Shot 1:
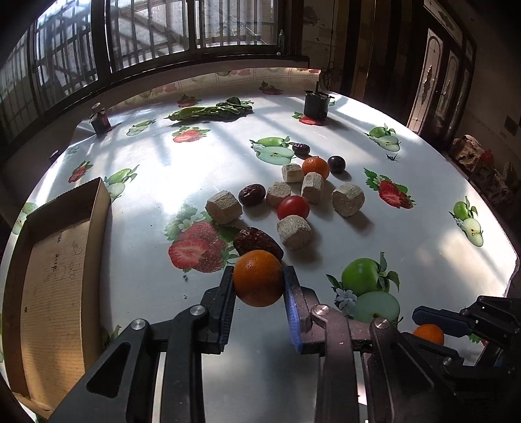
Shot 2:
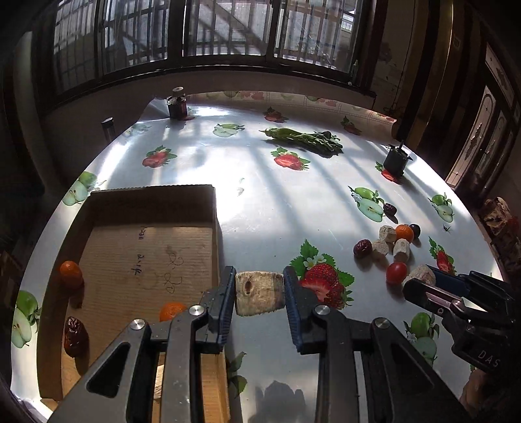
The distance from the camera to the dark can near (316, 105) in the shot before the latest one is 38.2 centimeters.
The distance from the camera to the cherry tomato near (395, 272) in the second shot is 20.0 centimeters.
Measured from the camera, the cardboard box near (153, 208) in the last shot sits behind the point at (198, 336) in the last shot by 18.2 centimeters.
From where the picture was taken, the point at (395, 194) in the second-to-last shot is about 24.1 centimeters away.
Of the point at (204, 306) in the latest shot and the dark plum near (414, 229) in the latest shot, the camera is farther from the dark plum near (414, 229) in the latest shot.
